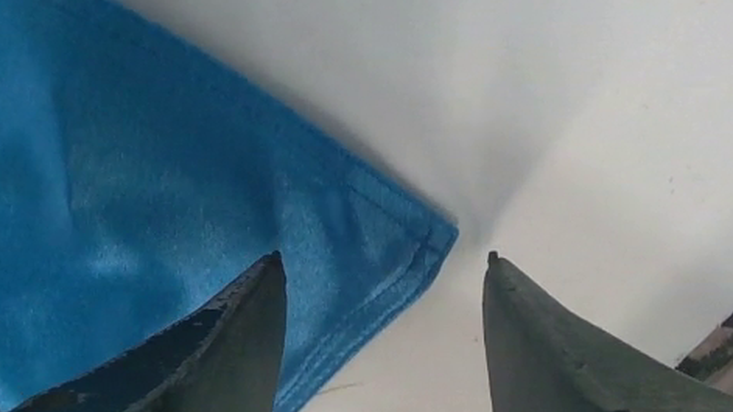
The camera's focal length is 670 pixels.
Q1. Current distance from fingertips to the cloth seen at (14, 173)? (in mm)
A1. Roughly 83 mm

